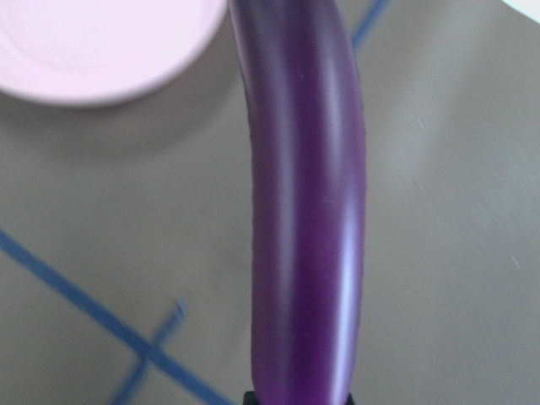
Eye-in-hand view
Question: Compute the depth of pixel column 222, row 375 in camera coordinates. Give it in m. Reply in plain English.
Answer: Somewhere near 0.253m.

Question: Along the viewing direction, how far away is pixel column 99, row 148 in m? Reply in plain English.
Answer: Around 0.279m.

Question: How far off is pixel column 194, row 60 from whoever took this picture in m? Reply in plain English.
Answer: Roughly 0.297m.

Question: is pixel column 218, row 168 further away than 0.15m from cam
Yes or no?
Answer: Yes.

